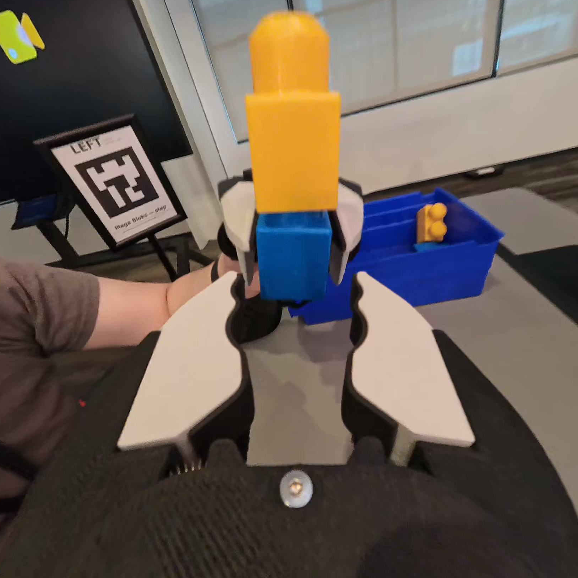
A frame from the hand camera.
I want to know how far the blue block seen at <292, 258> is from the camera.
12.8cm
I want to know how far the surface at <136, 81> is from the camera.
117.5cm
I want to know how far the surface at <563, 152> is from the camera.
260.7cm
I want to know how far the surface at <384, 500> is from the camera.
4.8cm
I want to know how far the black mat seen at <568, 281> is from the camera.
38.8cm
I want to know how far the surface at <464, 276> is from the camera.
38.5cm
